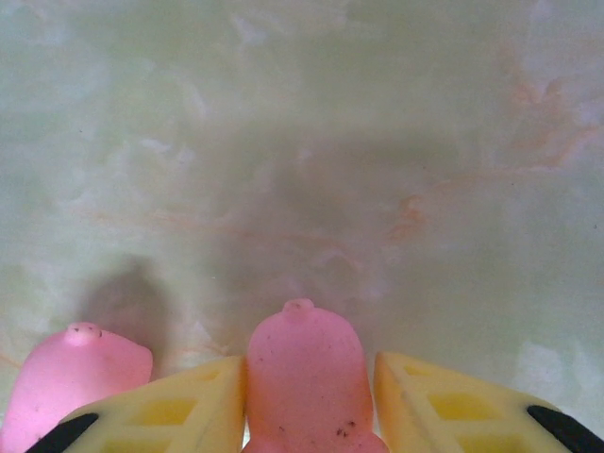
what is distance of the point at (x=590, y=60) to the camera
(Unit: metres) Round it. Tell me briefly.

I'd estimate 0.11 m.

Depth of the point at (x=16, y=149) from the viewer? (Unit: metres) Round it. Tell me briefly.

Estimated at 0.11 m.

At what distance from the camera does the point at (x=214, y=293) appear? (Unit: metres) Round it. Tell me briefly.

Roughly 0.11 m from the viewpoint.

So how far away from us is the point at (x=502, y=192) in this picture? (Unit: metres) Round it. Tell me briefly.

Roughly 0.11 m from the viewpoint.

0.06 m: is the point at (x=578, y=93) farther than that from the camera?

Yes

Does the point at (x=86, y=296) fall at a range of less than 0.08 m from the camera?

No

